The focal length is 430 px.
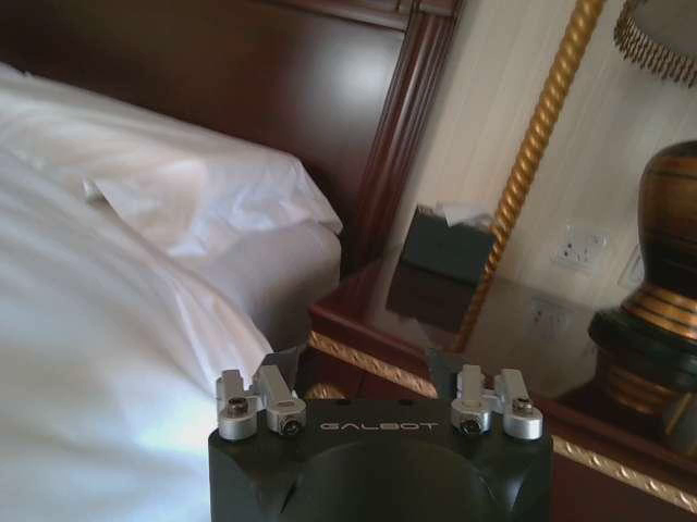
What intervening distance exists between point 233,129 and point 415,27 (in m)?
0.46

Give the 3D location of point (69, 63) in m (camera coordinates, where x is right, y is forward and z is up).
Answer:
(-0.703, 1.088, 0.516)

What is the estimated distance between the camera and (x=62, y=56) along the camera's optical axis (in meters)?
1.09

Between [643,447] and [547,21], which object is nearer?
[643,447]

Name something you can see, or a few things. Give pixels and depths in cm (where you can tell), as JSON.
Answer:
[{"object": "nightstand", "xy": [457, 327]}, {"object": "lamp", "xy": [664, 250]}, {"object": "white pillow", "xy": [208, 196]}, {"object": "dark headboard", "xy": [252, 76], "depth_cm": 95.5}, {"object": "tissue box", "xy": [447, 243], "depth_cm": 78.7}]

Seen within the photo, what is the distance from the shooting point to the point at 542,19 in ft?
2.79

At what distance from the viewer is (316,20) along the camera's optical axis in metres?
0.89

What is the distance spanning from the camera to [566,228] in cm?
90.3

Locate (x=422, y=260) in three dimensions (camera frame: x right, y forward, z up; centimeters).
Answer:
(14.9, 80.2, 0.6)

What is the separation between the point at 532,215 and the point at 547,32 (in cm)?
37.1

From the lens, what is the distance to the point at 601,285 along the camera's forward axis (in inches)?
35.74

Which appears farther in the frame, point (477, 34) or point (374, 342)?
point (477, 34)

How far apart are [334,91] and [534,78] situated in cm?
41.3

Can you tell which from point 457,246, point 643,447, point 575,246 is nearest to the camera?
point 643,447

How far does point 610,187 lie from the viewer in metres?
0.86

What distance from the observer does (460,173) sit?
953 millimetres

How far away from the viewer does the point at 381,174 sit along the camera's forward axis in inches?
36.58

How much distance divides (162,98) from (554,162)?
2.997 feet
